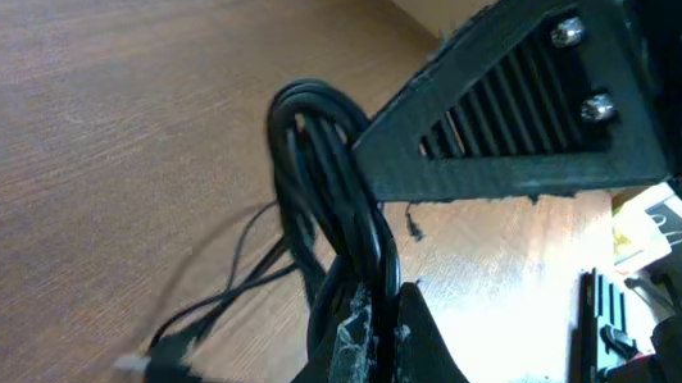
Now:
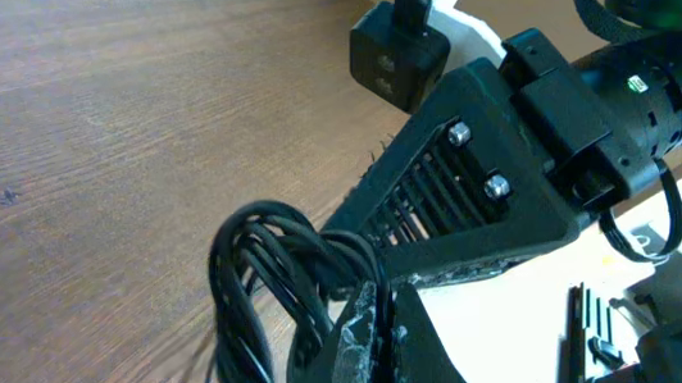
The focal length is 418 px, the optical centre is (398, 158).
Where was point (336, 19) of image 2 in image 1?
[334, 3]
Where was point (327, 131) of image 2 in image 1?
hidden
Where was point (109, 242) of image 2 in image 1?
[90, 245]
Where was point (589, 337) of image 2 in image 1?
[601, 326]
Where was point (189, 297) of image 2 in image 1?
[175, 300]
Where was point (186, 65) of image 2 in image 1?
[173, 57]
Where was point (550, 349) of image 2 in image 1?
[559, 338]
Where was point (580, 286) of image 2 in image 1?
[591, 272]
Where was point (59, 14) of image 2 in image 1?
[37, 8]
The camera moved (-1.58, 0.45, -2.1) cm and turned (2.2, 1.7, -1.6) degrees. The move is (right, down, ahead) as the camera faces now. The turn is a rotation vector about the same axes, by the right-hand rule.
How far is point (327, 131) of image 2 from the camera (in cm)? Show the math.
Match in image 1: hidden, so can't triangulate
Depth ≈ 54.1 cm
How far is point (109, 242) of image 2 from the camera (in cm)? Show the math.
Match in image 1: (90, 245)
Lens distortion: small
Corrected for the turn = (90, 245) rotated by (-2.2, -1.7, 1.6) degrees = (65, 255)
Shift in x = 65 - 109 = -44 px
Pixels from centre = 65 - 398 = -333 px
Depth = (focal length * move right - pixels from centre * move ahead) / shift = (418 * (-1.58) - (-333) * (-2.1)) / (-44) = (-660.44 - 699.3) / (-44) = -1359.74 / (-44) = 30.9 cm
